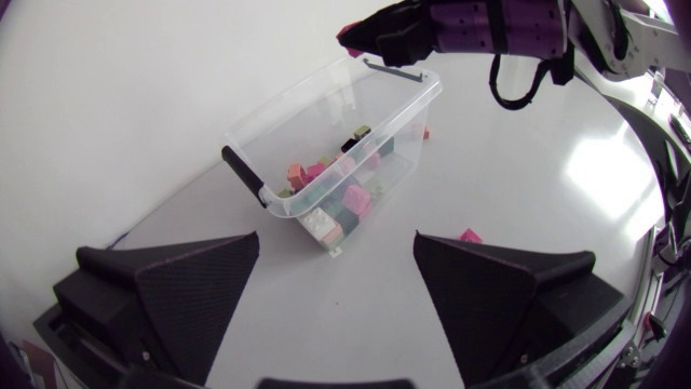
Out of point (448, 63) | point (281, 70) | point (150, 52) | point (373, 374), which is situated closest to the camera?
point (373, 374)

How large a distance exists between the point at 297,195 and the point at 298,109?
20.4cm

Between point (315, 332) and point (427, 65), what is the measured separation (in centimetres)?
75.3

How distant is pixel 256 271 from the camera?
368 millimetres

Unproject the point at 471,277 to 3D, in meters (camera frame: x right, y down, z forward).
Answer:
(0.044, 0.033, 0.065)

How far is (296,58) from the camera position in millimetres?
553

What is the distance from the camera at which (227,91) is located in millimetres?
501

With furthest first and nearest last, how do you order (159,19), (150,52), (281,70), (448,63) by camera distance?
(448,63)
(281,70)
(150,52)
(159,19)

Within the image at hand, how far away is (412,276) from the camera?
313 millimetres

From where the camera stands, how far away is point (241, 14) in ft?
1.355

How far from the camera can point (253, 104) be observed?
0.558 meters

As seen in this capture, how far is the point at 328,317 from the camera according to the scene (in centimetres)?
30.1

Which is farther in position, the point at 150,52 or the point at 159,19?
the point at 150,52

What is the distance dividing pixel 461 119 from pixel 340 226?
1.225 ft

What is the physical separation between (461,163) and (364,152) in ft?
0.869

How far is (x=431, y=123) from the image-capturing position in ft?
1.646

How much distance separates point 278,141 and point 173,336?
34.8cm

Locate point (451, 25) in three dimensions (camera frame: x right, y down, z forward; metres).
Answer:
(0.085, -0.110, 0.140)

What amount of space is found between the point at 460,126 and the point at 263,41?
0.477 m

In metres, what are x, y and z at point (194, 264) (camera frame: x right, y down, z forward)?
(-0.042, 0.026, 0.061)

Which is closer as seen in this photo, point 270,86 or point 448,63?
point 270,86

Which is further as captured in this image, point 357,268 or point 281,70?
point 281,70

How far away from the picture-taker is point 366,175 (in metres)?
0.302
